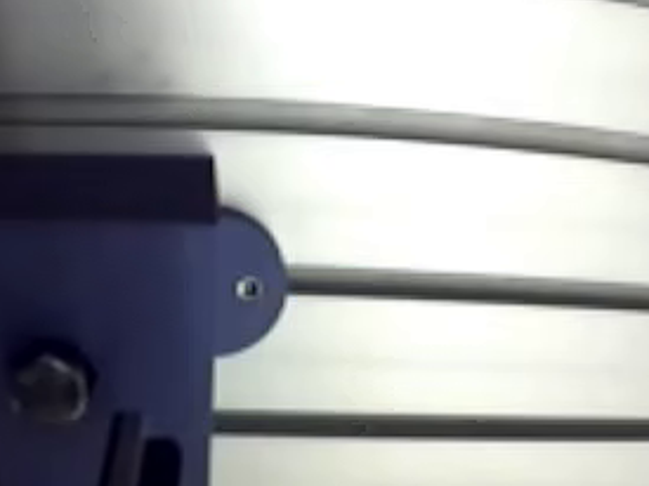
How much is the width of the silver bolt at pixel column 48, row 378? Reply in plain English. Maybe 2 cm.
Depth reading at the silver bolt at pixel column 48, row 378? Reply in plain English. Roughly 20 cm.
